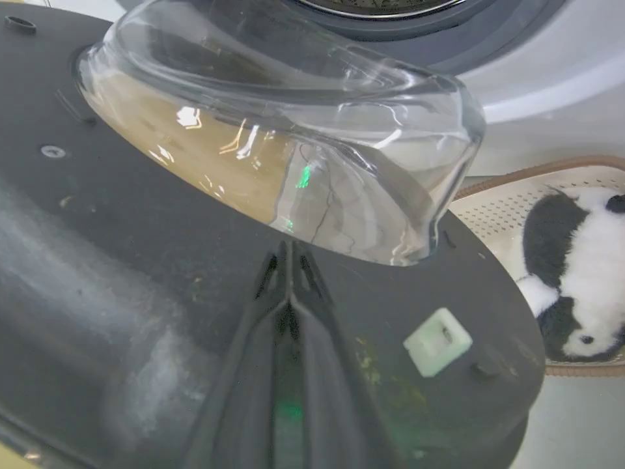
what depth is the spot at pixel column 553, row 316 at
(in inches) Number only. 15.5
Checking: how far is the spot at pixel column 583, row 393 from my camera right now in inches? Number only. 17.5
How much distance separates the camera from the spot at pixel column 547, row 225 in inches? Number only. 15.5
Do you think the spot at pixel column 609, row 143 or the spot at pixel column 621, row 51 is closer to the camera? spot at pixel column 621, row 51
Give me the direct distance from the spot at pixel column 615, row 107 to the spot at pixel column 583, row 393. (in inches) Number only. 14.3
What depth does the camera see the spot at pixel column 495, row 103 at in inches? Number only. 14.3
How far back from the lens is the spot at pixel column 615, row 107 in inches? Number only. 12.3
